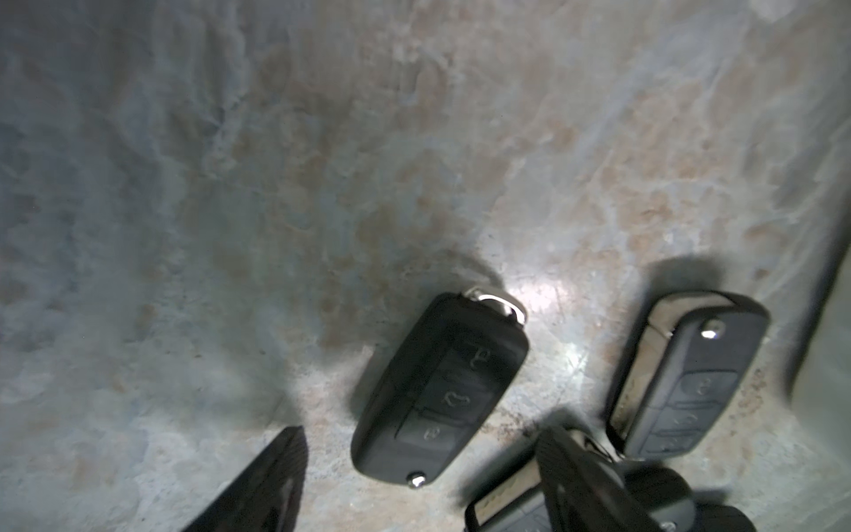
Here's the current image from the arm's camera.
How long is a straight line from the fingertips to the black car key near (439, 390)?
2.2 centimeters
